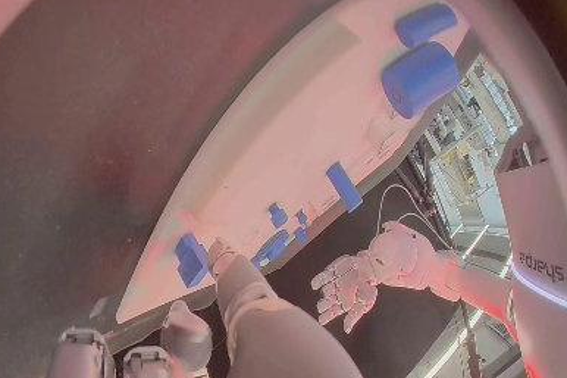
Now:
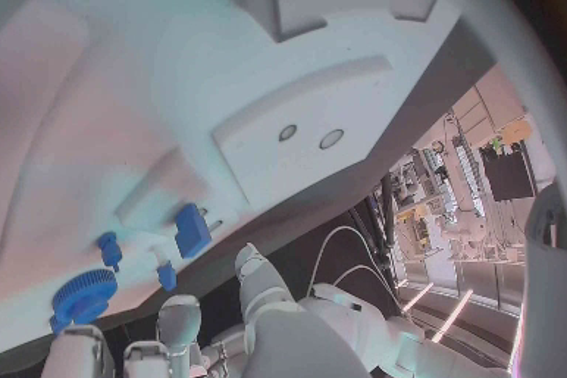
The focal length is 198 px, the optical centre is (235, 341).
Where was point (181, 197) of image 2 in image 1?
[327, 196]
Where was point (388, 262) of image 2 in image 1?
[434, 208]
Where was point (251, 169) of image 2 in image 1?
[351, 180]
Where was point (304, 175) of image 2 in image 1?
[368, 172]
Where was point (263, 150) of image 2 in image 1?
[357, 173]
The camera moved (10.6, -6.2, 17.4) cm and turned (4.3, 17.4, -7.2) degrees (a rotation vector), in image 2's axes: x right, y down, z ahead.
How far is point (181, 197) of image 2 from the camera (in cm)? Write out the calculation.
Same point in image 1: (327, 196)
Lens distortion: too large to triangulate
Estimated depth ≈ 11.1 cm
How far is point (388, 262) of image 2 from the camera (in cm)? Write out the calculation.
Same point in image 1: (434, 208)
Lens distortion: too large to triangulate
Estimated depth ≈ 52.5 cm
